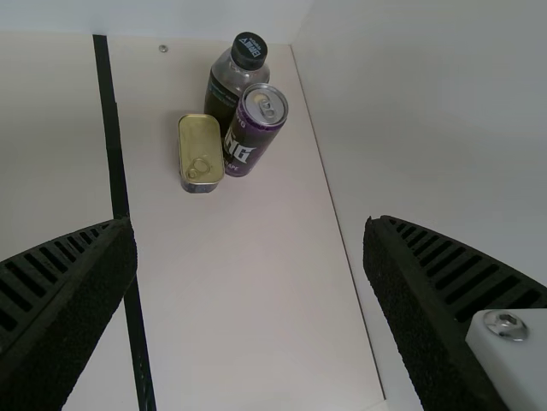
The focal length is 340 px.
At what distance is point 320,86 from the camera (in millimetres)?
540

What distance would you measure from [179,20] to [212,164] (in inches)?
9.54

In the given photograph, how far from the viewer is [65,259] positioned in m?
0.087

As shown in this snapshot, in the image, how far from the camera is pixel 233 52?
1.231 feet

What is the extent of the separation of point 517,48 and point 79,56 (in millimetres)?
525

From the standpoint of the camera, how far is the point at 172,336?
0.410m

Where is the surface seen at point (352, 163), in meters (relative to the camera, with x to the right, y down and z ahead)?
(0.115, -0.061, 0.492)

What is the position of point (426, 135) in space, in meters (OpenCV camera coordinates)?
(0.169, -0.076, 0.369)

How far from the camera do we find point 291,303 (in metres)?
0.471

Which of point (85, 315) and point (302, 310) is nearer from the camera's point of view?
point (85, 315)

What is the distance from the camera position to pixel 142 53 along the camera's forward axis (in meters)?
0.509

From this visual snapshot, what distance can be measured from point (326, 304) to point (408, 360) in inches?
16.69

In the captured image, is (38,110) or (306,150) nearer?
(38,110)

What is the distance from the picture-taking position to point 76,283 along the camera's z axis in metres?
0.080

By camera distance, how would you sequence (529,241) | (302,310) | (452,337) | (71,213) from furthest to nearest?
1. (302,310)
2. (71,213)
3. (529,241)
4. (452,337)

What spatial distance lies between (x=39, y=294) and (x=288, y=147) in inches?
19.23

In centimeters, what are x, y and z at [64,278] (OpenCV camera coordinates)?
(-5.1, 1.8, 8.1)

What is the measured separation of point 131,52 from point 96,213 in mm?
254

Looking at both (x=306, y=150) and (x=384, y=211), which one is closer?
(x=384, y=211)

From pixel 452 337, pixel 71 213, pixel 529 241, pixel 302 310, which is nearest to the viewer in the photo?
pixel 452 337

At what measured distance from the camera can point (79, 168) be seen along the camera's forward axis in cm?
43.2

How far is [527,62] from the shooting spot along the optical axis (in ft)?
0.886

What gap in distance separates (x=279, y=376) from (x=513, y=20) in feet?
1.481
